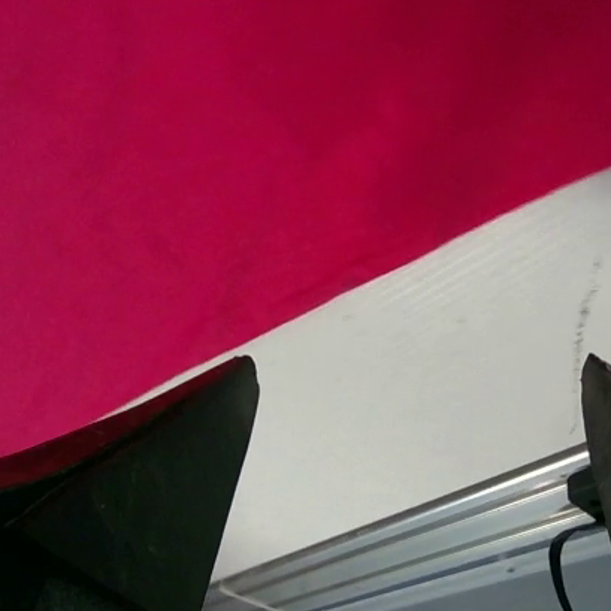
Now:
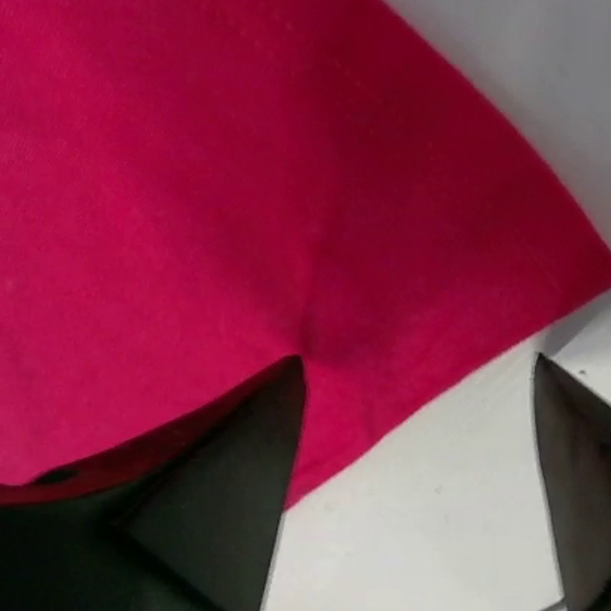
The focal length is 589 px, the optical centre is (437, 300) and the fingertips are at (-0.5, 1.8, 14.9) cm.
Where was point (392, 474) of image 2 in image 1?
[426, 290]
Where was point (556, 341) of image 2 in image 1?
out of view
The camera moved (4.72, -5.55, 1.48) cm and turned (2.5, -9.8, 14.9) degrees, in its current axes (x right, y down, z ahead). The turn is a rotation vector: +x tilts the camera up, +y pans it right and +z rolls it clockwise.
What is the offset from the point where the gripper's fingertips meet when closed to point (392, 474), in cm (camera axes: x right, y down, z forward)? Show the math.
Same point in image 1: (426, 290)
Lens distortion: small
With the camera's turn undone = (426, 290) rotated by (-2.5, 9.8, -14.9) degrees = (527, 306)
Parallax in y = 306 - 474 = -168 px
Pixels from centre = 306 - 300 = 6 px
Depth = (focal length * move down - pixels from centre * move ahead) / parallax = (589 * (-5.55) - 6 * 1.48) / (-168) = (-3268.95 - 8.88) / (-168) = -3277.83 / (-168) = 19.5 cm
Right of the camera = (x - centre x) * depth / focal length = (392 - 437) * 19.5 / 589 = -1.5 cm
Down from the camera = (y - centre y) * depth / focal length = (474 - 300) * 19.5 / 589 = 5.8 cm
Offset = (right, down, depth) - fingertips = (-1.5, 5.8, 19.5) - (-0.5, 1.8, 14.9) = (-1.0, 4.0, 4.6) cm
Between the fingers? no
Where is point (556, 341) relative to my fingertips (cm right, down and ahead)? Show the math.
Same point in image 1: out of view, so can't triangulate
Depth: about 14.8 cm
Right of the camera = (x - centre x) * depth / focal length = (556 - 437) * 14.8 / 589 = 3.0 cm
Down from the camera = (y - centre y) * depth / focal length = (341 - 300) * 14.8 / 589 = 1.0 cm
Offset = (right, down, depth) - fingertips = (3.0, 1.0, 14.8) - (-0.5, 1.8, 14.9) = (3.5, -0.8, -0.1) cm
Between the fingers? maybe
